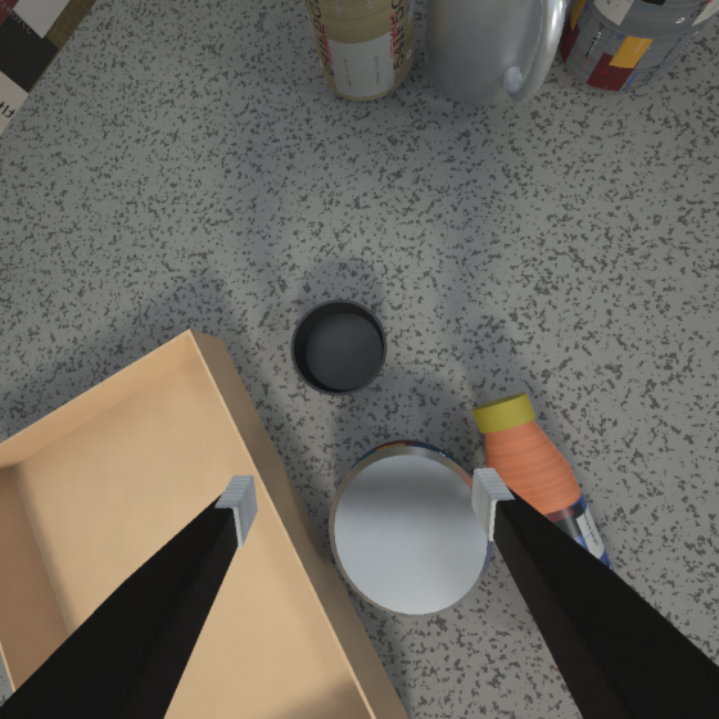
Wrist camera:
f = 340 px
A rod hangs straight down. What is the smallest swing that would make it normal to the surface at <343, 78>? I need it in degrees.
about 90°
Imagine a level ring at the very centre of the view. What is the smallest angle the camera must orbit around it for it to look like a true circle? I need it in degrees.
about 10°
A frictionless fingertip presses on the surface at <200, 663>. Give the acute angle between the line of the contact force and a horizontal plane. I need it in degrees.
about 90°
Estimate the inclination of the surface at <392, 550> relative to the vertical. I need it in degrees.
about 90°
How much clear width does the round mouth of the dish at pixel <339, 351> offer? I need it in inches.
about 2.1 inches
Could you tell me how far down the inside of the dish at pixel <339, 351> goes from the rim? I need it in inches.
about 0.7 inches
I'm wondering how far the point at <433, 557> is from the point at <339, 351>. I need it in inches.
about 4.9 inches
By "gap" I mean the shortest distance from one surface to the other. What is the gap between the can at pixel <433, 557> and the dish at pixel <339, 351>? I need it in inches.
about 1.4 inches
